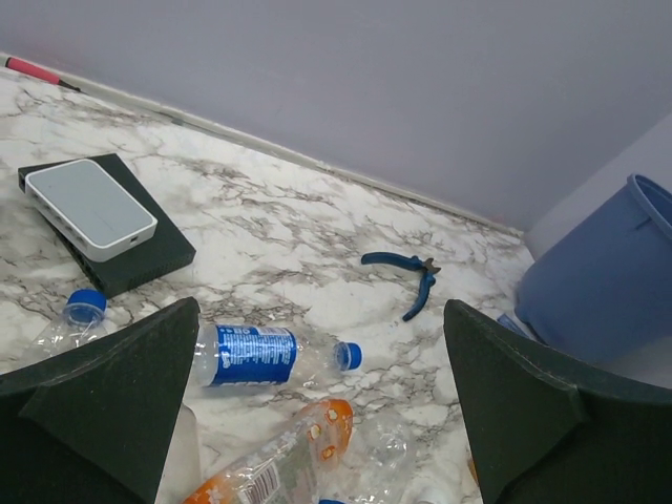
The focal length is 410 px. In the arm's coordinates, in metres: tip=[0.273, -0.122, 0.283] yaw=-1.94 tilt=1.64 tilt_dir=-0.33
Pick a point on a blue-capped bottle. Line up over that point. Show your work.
Blue-capped bottle: pixel (234, 354)
Where the gripper would land: (165, 494)
Error right in the image ≈ 0.019 m
Error up in the image ≈ 0.101 m
Image right, in the arm's axes = (cos(yaw), sin(yaw)) = (cos(-1.94), sin(-1.94)) = (-0.361, -0.933)
Image up, in the arm's axes = (-sin(yaw), cos(yaw)) = (0.933, -0.361)
Move = error right * image right + error up * image up = 0.019 * (-0.361, -0.933) + 0.101 * (0.933, -0.361) = (0.087, -0.054) m
Goal = tip + move = (0.273, -0.122) + (0.087, -0.054) = (0.360, -0.176) m
Distance to move = sqrt(0.087^2 + (-0.054)^2) = 0.102 m
Lined up already (within 0.02 m)? 0.102 >= 0.02, so no
